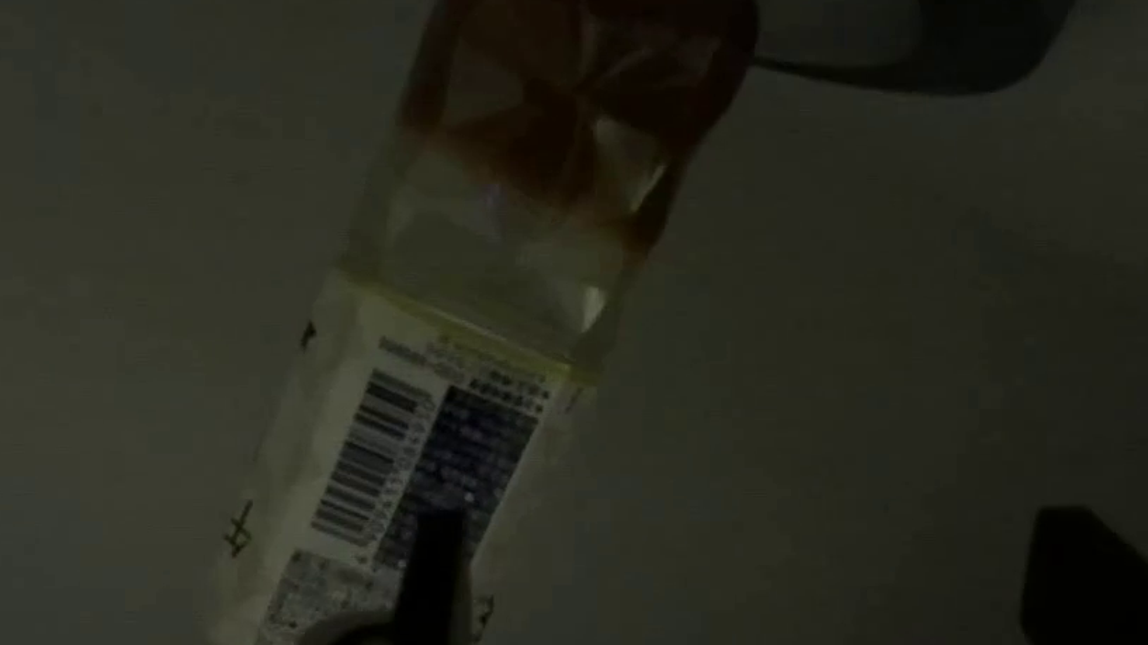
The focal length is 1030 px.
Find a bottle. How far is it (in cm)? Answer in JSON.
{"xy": [496, 316], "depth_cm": 21.2}
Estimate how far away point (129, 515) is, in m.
0.397
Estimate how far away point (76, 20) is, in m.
0.350
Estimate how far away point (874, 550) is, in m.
0.437
